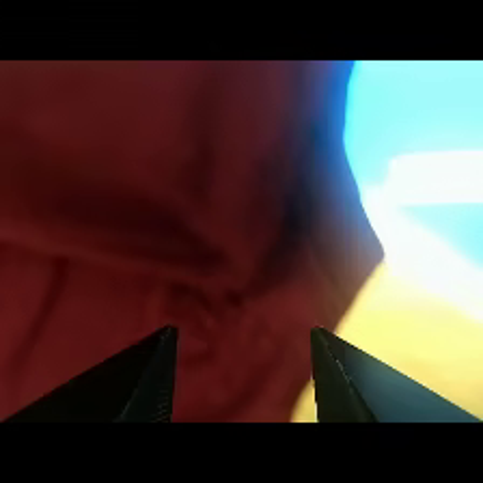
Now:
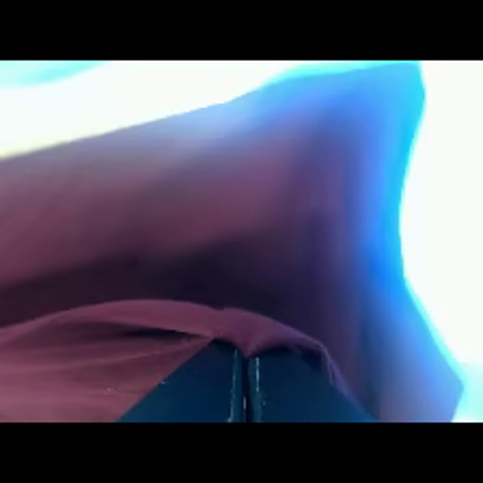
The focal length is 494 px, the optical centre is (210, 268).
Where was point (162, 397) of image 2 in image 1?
on the gripper
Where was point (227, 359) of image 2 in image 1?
on the gripper
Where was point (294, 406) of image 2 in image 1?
on the gripper
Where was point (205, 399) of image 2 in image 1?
on the gripper
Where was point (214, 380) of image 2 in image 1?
on the gripper
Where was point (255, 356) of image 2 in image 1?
on the gripper
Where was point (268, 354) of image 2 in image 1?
on the gripper
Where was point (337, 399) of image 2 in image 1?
on the gripper
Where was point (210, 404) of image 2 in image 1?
on the gripper
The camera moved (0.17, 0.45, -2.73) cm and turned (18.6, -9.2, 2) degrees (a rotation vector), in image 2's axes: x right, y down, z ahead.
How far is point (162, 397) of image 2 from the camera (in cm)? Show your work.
In image 1: it moves with the camera, so can't triangulate
Depth by eye ≈ 11.1 cm
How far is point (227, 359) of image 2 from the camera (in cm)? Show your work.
In image 1: it moves with the camera, so can't triangulate
Depth by eye ≈ 13.6 cm
